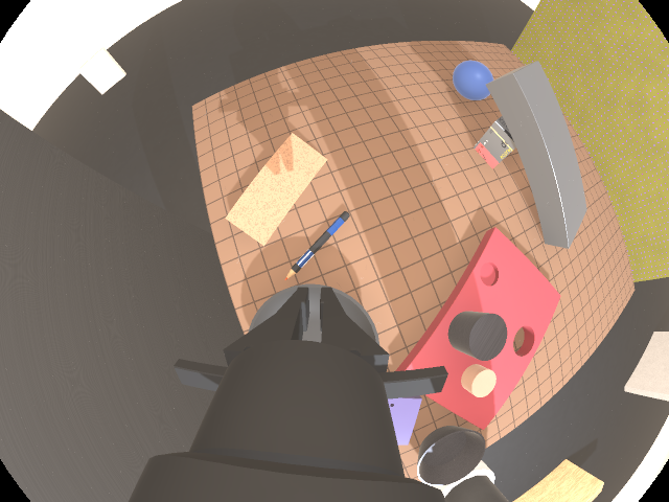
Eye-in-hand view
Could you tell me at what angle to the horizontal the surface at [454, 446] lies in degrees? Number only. 0
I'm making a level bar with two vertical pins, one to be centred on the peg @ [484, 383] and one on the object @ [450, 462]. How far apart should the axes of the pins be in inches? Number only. 4.1
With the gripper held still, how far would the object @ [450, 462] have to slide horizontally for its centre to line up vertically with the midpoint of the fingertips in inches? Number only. 9.6
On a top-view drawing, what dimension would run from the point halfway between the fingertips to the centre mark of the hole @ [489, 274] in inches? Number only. 7.2
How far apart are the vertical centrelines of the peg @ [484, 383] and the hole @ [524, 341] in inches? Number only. 3.2
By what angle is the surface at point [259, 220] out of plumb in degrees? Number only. 66
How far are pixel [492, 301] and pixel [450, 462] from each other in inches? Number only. 8.5
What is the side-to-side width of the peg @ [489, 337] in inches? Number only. 1.7
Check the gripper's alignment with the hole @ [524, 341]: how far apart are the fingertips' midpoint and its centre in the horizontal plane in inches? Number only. 9.6
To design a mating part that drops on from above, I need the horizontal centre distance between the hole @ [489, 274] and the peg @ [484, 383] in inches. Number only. 4.5
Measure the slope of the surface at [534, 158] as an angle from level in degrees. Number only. 90
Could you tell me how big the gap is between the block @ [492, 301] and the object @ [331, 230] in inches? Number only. 5.6
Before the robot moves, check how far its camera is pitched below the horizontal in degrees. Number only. 80
